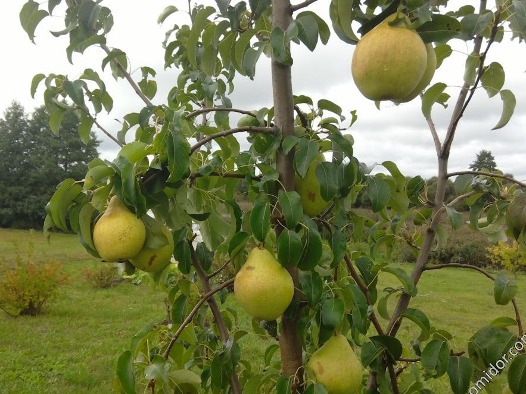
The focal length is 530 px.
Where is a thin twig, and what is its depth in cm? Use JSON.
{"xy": [495, 176], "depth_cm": 80.9}
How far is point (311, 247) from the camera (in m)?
0.702
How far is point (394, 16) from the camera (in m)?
0.623
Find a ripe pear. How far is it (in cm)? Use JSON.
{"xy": [389, 62], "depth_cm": 60.0}
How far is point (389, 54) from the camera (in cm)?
60.0
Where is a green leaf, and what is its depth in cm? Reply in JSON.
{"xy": [177, 156], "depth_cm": 64.3}
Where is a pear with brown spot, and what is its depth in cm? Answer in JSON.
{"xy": [263, 286], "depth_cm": 67.7}
